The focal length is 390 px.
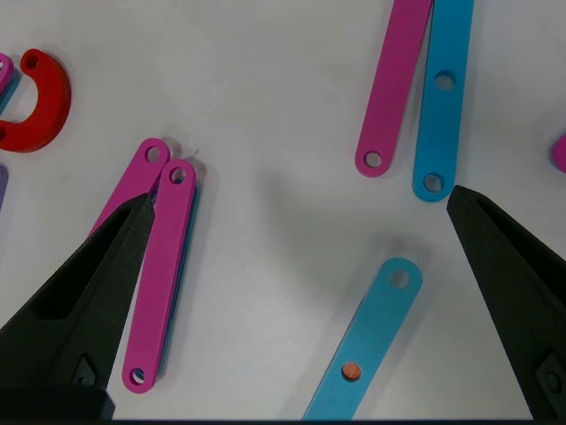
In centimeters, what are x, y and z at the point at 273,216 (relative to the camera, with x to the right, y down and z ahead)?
(-0.5, 0.2, 20.7)

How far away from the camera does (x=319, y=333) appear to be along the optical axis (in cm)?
19.8

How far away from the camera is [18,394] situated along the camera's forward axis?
6.0 cm

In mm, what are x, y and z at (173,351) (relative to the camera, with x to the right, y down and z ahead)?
(-61, 78, 212)

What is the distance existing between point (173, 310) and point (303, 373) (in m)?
0.079

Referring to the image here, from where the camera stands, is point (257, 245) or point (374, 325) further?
point (257, 245)

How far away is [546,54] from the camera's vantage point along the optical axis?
0.613 ft

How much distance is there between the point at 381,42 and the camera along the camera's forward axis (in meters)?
0.203

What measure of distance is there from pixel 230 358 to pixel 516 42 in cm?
21.6

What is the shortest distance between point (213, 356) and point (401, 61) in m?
0.182

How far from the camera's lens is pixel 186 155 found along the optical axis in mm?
220

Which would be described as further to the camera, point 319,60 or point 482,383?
point 319,60

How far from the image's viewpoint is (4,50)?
9.94 inches

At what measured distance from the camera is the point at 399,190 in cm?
19.5

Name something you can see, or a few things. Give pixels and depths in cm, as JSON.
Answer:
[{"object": "spare pink bar", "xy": [392, 88], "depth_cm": 19.1}, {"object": "spare blue bar", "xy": [443, 100], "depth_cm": 18.7}]

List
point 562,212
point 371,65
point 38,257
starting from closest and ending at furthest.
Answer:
point 562,212 < point 371,65 < point 38,257

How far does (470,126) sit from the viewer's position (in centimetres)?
19.1

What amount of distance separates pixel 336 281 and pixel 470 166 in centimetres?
8.7
